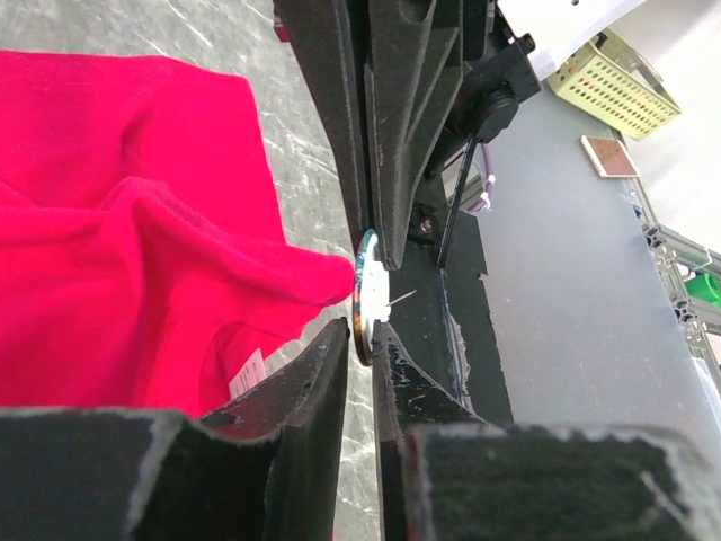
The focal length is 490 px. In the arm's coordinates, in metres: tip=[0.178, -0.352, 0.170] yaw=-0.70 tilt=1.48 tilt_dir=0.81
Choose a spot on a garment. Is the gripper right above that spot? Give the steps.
Garment: pixel (107, 276)
Where the gripper would land: (215, 439)
Gap right in the image ≈ -0.073 m
Gap up in the image ≈ 0.043 m
Image right, in the arm's axes = (cos(yaw), sin(yaw)) = (cos(-0.70), sin(-0.70)) = (0.765, -0.644)
Image up, in the arm's axes = (-sin(yaw), cos(yaw)) = (0.644, 0.765)
Move = gap right × image right + gap up × image up = -0.073 × (0.765, -0.644) + 0.043 × (0.644, 0.765) = (-0.028, 0.080) m
New position = tip + move = (0.178, -0.352) + (-0.028, 0.080) = (0.150, -0.272) m
Length of the move = √((-0.028)² + 0.080²) = 0.085 m
Lined up (within 0.02 m)? 0.085 ≥ 0.02, so no
